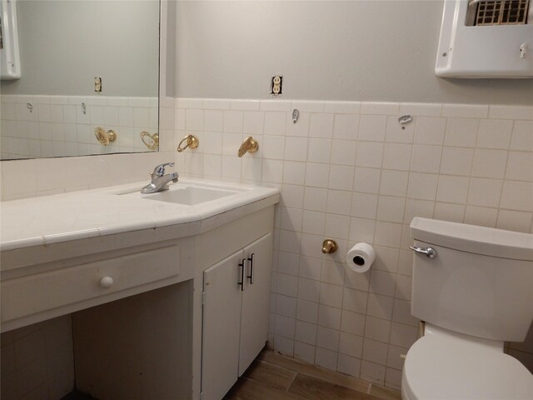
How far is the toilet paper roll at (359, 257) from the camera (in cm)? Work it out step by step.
Edge pixels: (361, 242), (361, 273)
Actual span ≈ 12.5 cm
Span in the image = 273 - 242 = 31 px
Focal length ≈ 370 px
Depth = focal length × actual span / span in the image = 370 × 12.5 / 31 = 149.2 cm
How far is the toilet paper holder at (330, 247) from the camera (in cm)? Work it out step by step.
Edge pixels: (321, 246), (338, 246)
Actual span ≈ 7.3 cm
Span in the image = 338 - 321 = 17 px
Depth = focal length × actual span / span in the image = 370 × 7.3 / 17 = 158.9 cm
